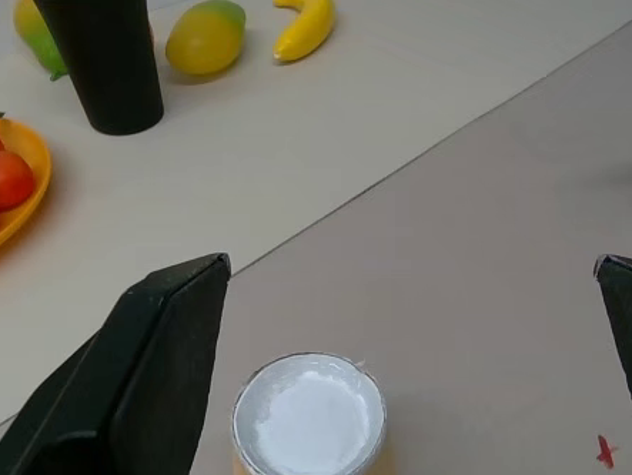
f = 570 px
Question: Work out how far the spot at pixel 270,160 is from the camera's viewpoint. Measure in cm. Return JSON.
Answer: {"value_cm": 44.1}

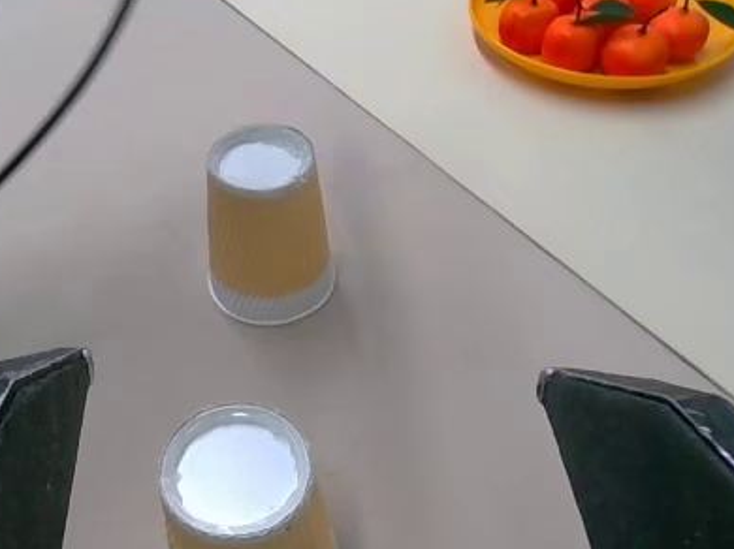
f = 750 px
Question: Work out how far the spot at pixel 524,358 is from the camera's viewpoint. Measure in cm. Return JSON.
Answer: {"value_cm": 38.6}

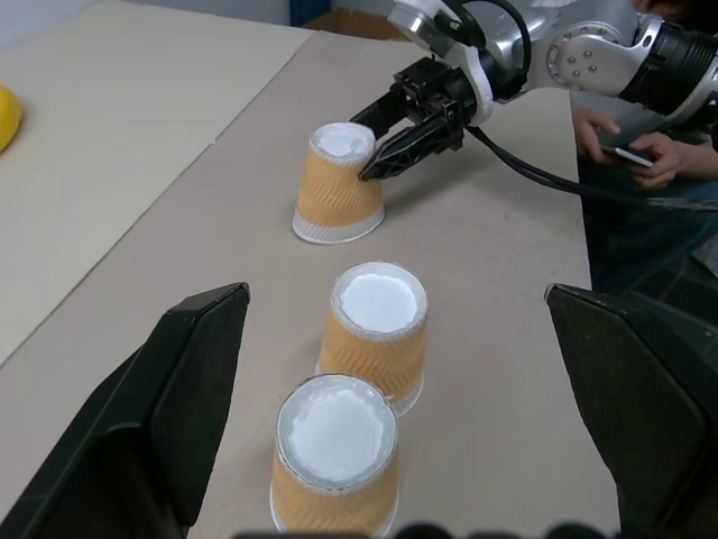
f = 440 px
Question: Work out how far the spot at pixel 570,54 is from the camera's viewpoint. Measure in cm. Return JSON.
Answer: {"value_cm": 32.1}

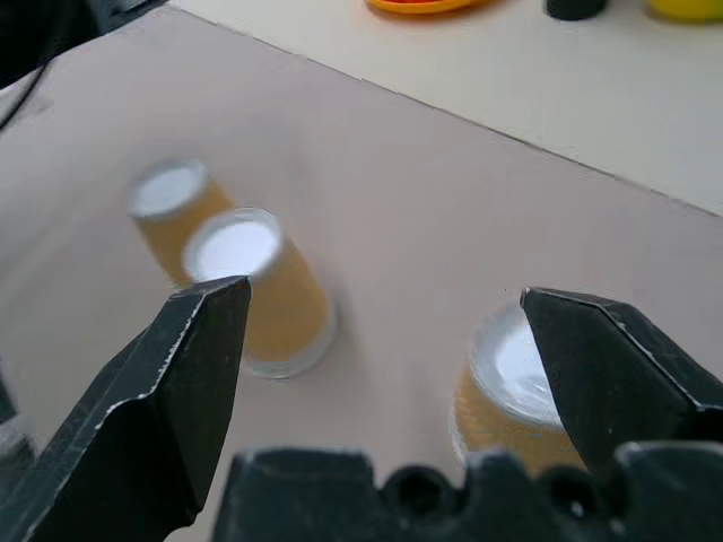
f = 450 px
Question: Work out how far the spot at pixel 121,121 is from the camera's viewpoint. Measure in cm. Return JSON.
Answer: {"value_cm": 48.9}

